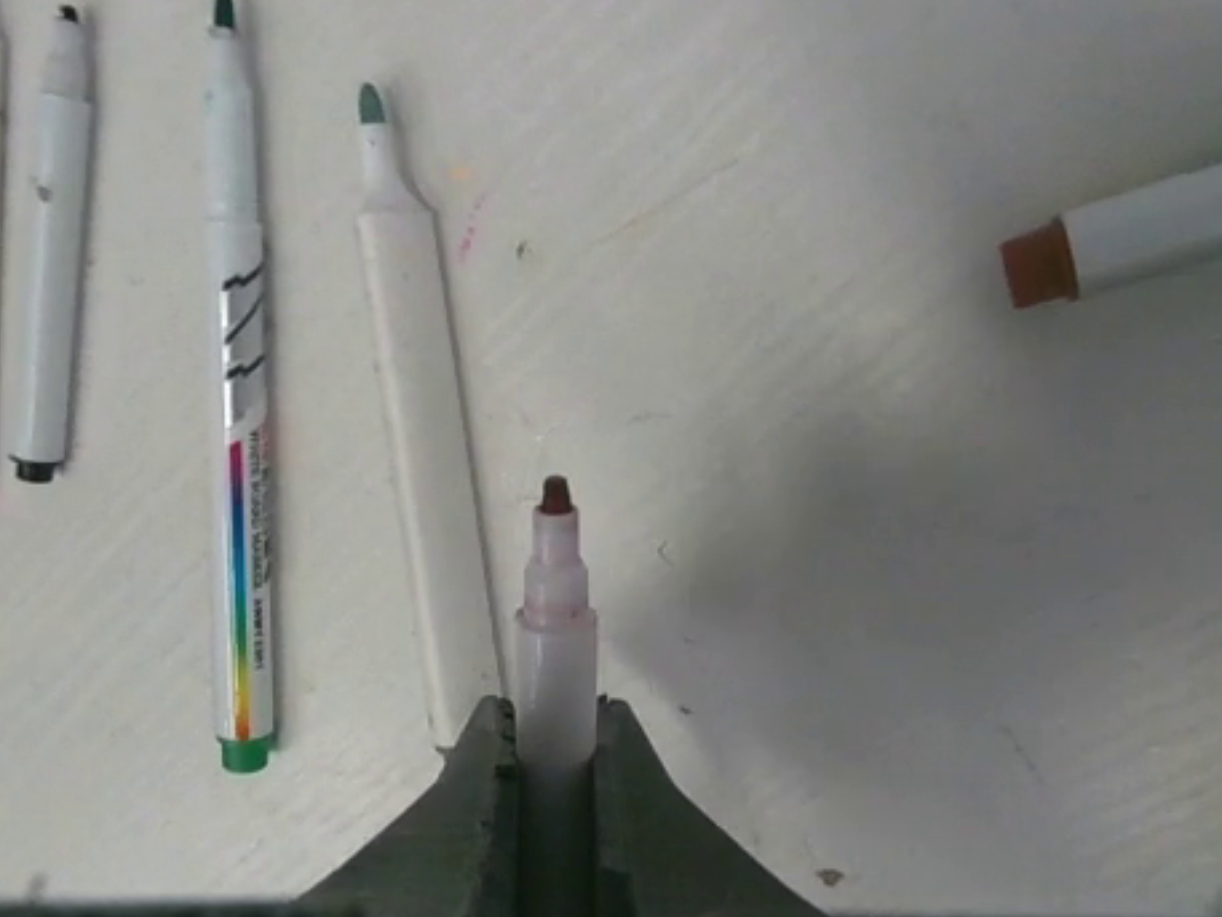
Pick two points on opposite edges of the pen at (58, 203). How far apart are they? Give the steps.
Real size ≈ 8.5 cm
Opposite edges: (37, 483), (73, 8)
Size in the image = √((73 - 37)² + (483 - 8)²) = 476 px
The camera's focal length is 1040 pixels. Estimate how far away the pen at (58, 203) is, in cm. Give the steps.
Distance from the camera = focal length · real size / size in the image = 1040 · 8.5 / 476 = 18.6 cm
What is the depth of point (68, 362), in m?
0.198
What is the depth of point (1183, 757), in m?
0.142
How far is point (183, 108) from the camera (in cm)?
17.8
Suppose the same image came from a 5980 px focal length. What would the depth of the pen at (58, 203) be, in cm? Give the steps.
Distance from the camera = focal length · real size / size in the image = 5980 · 8.5 / 476 = 106.8 cm
